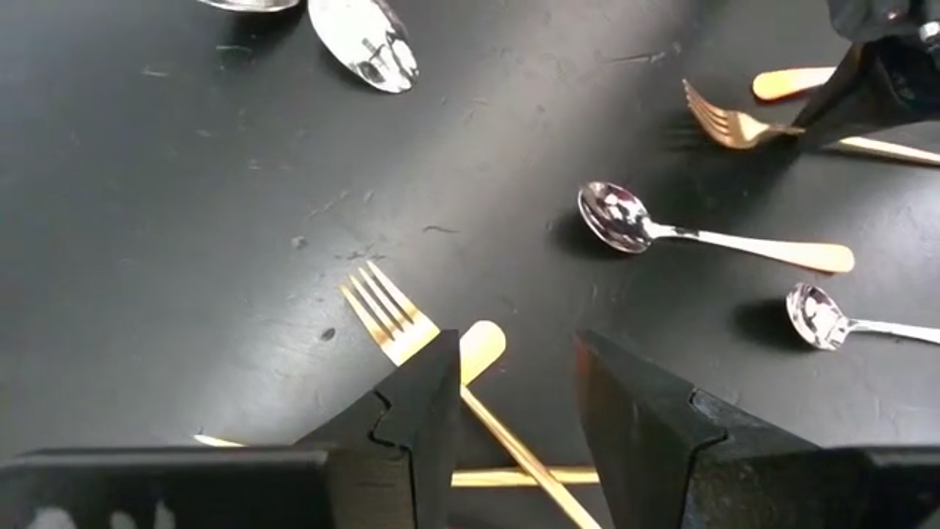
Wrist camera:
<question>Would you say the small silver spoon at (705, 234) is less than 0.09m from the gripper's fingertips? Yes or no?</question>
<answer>no</answer>
